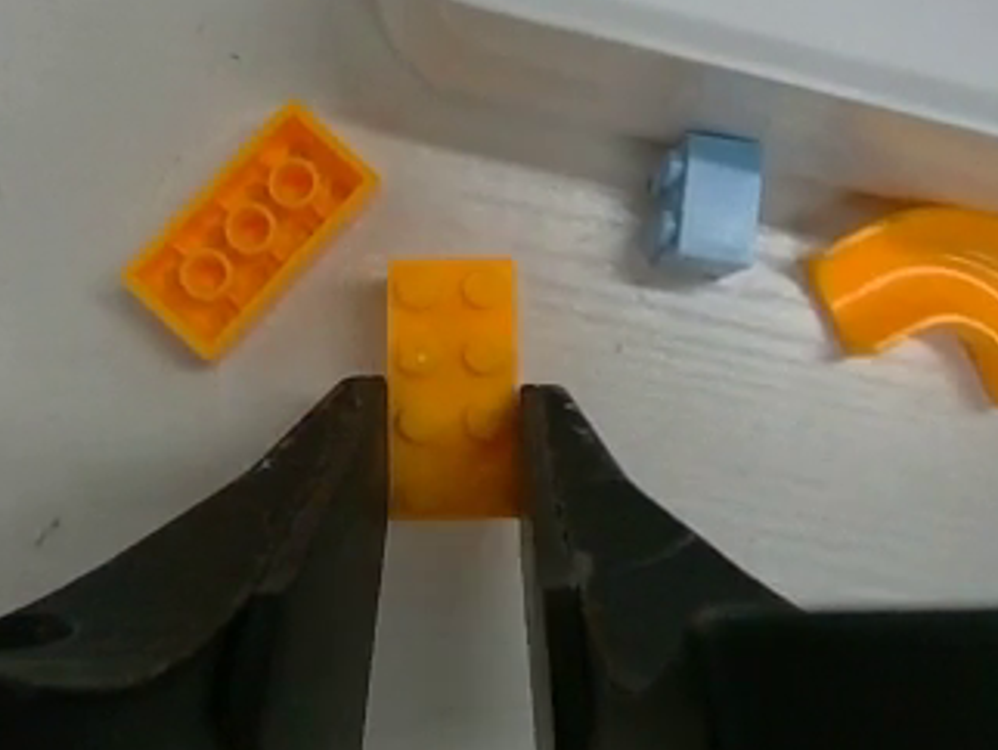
Input: Cutting the photo along a vertical line between the light blue brick at <698, 202> and the small orange brick at <454, 370>, which half, right or left, would the light blue brick at <698, 202> end up in?
Output: Right
Input: If the light blue brick at <698, 202> and the small orange brick at <454, 370> traded places, would the light blue brick at <698, 202> then be on the right or left of the small orange brick at <454, 370> in the photo?
Output: Left
Input: To slide the orange plate at <255, 230> away from the centre of the photo, which side of it should I push, left or right?
Output: Right
